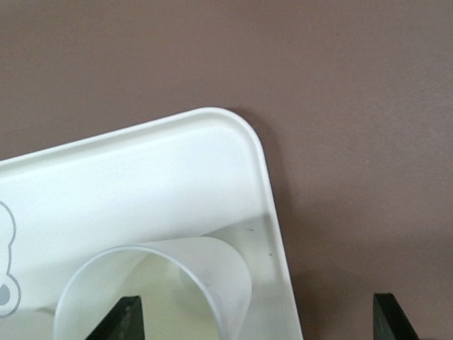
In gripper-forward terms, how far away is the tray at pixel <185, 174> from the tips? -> 8.4 centimeters
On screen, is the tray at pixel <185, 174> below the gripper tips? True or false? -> false
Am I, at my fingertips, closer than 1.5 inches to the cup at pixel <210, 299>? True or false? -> true
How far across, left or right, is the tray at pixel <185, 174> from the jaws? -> 4.9 centimeters to the left
